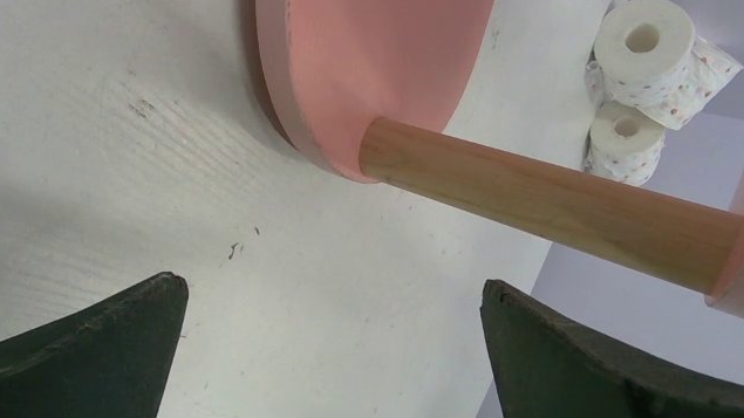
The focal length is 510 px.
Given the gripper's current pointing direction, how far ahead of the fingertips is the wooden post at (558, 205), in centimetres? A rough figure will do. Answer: 5 centimetres
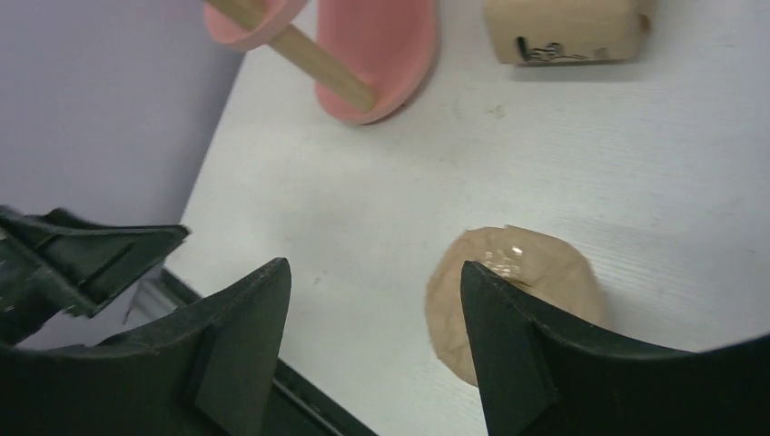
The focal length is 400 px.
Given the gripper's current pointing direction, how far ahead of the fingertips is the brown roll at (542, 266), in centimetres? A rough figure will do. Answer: 4 centimetres
